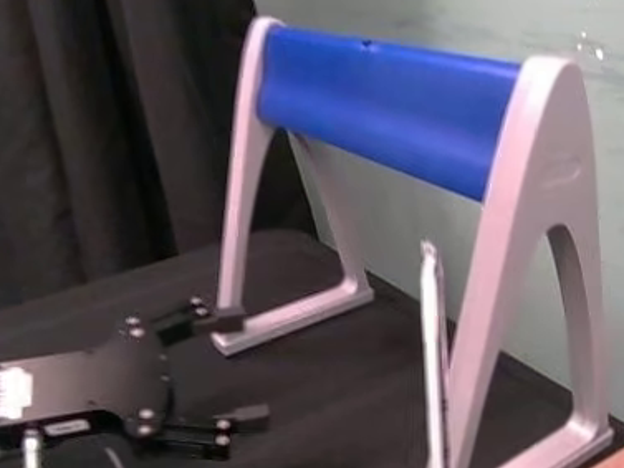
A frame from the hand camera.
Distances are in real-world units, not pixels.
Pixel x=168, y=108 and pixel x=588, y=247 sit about seventy centimetres from each other.
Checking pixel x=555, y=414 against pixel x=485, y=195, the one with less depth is pixel x=485, y=195.
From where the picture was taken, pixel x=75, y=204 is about one hundred eight centimetres away.
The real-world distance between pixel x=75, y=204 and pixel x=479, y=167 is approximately eighty-eight centimetres.
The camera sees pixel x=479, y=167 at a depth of thirty-three centimetres.
